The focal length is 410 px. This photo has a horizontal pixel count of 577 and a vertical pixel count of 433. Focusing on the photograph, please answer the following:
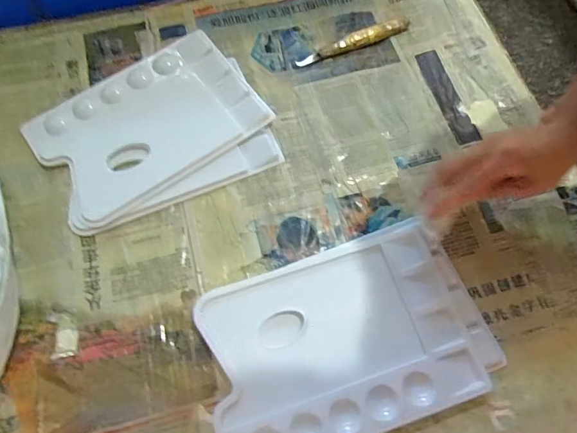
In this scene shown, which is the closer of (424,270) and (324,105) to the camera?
(424,270)

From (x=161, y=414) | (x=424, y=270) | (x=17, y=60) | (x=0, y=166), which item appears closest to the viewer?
(x=161, y=414)

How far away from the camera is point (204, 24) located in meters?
0.531

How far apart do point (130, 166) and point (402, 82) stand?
331mm

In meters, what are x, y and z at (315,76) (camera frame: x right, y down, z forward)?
(0.032, -0.171, 0.501)

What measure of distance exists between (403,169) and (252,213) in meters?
0.173

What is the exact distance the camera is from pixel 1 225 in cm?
40.9

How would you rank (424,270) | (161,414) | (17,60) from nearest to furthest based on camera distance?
(161,414)
(424,270)
(17,60)

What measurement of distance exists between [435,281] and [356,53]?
29.5 centimetres

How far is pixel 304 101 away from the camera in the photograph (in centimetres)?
48.6

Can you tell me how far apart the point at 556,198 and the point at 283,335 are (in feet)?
1.061

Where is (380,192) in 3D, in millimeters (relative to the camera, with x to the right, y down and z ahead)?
(98, -26, 442)

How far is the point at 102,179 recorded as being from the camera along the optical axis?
0.433 metres

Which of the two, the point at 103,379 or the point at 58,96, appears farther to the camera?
the point at 58,96

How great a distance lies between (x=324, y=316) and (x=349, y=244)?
0.077 meters

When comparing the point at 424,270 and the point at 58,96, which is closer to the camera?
the point at 424,270

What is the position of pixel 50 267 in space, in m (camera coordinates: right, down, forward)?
(-0.236, 0.051, 0.408)

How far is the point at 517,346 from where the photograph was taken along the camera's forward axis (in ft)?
1.258

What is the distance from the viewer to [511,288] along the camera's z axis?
40.6 centimetres

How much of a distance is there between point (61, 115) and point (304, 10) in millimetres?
326

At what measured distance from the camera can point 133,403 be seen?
14.22 inches

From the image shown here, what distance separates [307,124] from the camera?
0.475 meters

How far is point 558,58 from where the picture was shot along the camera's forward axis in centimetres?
132.0
